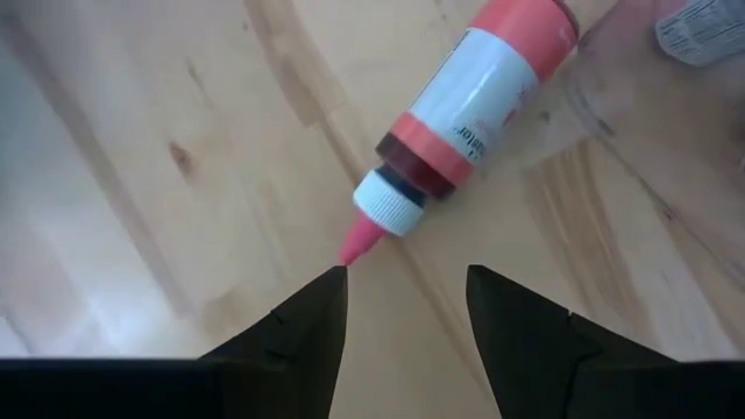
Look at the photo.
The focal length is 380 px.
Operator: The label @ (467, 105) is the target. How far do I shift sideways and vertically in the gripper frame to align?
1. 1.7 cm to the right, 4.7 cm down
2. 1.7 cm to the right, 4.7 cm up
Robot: 2
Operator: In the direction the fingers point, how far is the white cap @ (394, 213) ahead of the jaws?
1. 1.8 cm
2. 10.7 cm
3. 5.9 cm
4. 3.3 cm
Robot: 1
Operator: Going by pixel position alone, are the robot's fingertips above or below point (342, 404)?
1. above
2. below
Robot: 1
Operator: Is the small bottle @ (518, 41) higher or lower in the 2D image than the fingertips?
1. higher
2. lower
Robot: 1
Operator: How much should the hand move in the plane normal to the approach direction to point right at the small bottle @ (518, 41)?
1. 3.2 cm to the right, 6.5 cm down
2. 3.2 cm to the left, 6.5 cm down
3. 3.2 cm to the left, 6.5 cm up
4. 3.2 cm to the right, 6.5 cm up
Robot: 4
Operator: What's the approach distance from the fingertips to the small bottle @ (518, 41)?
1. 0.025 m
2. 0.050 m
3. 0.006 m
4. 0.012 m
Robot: 1
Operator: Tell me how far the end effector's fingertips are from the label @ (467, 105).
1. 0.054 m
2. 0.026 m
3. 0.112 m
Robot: 1
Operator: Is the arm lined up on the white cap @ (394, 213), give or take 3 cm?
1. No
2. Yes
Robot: 2
